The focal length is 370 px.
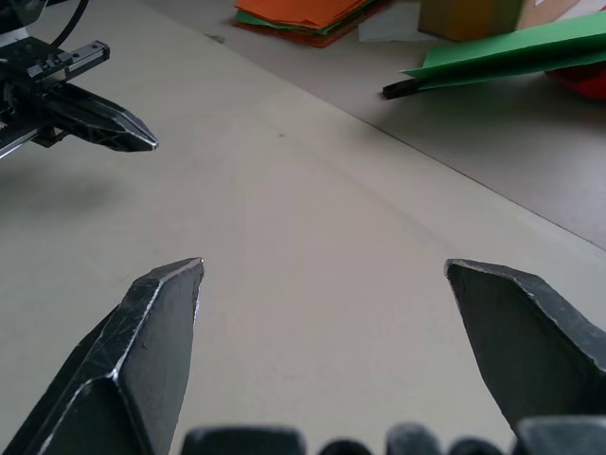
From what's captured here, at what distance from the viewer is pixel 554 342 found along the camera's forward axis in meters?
0.063

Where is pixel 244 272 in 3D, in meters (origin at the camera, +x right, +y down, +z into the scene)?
(-0.033, 0.027, 0.208)

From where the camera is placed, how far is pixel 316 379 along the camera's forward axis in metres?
0.167

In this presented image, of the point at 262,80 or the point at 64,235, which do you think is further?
the point at 262,80

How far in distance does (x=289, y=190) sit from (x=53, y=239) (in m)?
0.156

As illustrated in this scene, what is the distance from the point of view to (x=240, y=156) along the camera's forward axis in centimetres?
27.5

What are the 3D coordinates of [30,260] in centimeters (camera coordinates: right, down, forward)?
(-16.9, 2.2, 22.8)

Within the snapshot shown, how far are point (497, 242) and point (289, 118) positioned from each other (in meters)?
0.183

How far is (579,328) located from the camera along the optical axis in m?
0.062

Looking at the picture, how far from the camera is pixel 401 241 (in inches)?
8.30

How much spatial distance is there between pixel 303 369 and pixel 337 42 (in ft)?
1.105

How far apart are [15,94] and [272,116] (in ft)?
0.575

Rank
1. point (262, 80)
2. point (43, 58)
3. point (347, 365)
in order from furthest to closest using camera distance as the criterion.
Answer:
1. point (262, 80)
2. point (43, 58)
3. point (347, 365)

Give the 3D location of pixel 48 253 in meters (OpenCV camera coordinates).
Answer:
(-0.160, 0.018, 0.231)

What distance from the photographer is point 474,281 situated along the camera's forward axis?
0.090 meters

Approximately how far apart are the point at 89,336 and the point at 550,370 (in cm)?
8.1

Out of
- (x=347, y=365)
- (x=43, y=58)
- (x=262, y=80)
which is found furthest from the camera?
(x=262, y=80)

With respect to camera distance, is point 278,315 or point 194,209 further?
point 194,209

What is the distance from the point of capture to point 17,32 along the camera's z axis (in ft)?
0.751

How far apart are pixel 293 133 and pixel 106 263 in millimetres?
161

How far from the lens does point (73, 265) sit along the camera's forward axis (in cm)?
22.3

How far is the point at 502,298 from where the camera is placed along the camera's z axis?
7.8 centimetres

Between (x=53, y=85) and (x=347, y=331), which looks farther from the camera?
(x=53, y=85)
